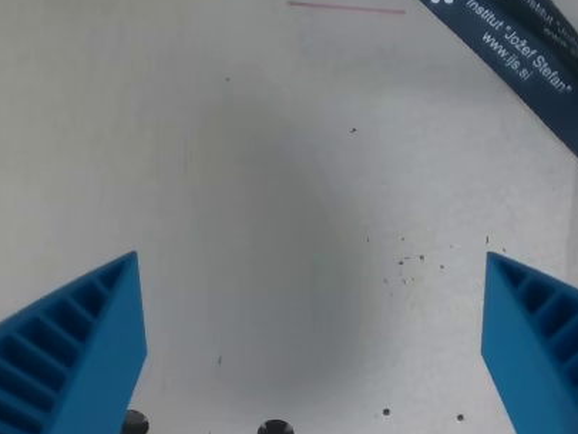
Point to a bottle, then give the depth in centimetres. I don't see the bottle anywhere in the frame.
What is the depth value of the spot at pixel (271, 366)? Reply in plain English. The range from the camera to the spot at pixel (271, 366) is 40 centimeters.
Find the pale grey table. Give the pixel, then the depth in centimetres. (71, 97), 35 centimeters
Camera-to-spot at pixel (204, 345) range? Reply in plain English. The estimated depth of the spot at pixel (204, 345) from the camera is 40 centimeters.
